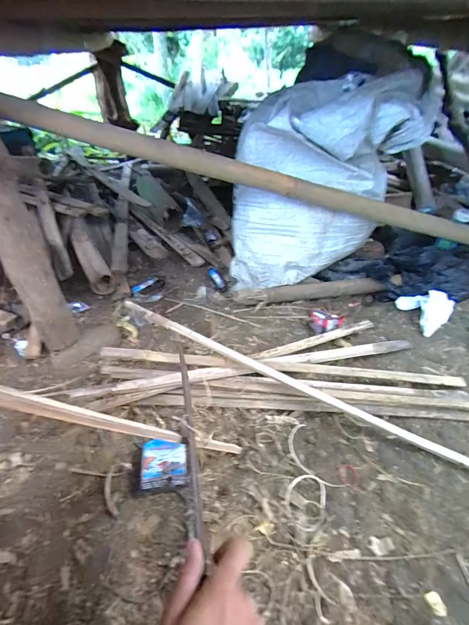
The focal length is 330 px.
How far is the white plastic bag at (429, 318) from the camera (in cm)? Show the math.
Opposite edges: (399, 297), (433, 333)
Actual span ≈ 12.0 cm
Apparent span = √((433 - 399)² + (333 - 297)²) = 50 px
Depth = focal length × actual span / apparent span = 330 × 12.0 / 50 = 79.2 cm
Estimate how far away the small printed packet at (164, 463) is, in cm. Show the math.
Opposite edges: (134, 466), (187, 466)
Actual span ≈ 8.5 cm
Apparent span = 187 - 134 = 53 px
Depth = focal length × actual span / apparent span = 330 × 8.5 / 53 = 52.9 cm
